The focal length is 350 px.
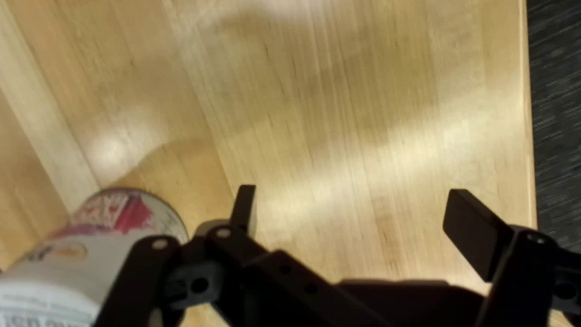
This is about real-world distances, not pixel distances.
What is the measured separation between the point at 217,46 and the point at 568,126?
1.430 m

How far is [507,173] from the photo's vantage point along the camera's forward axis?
0.686 ft

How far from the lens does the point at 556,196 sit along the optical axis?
1.294 metres

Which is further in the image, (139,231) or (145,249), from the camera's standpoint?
(139,231)

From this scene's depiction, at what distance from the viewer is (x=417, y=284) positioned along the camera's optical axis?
0.097 m

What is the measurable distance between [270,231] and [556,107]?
4.420 ft

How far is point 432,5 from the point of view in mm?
179

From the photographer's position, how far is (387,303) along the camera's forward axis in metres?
0.089

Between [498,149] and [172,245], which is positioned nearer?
[172,245]

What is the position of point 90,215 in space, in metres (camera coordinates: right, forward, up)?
(-0.106, 0.184, -0.028)

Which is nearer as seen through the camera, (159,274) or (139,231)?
(159,274)

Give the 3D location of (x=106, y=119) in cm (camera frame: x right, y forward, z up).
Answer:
(-10.6, 19.9, 2.5)

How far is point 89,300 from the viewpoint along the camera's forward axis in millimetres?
136

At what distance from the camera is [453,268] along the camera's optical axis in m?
0.232

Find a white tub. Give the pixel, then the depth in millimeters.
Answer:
(76, 266), 146 millimeters

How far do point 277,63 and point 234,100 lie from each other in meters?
0.032

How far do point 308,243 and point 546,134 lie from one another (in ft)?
4.374

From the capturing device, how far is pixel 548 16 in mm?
1086
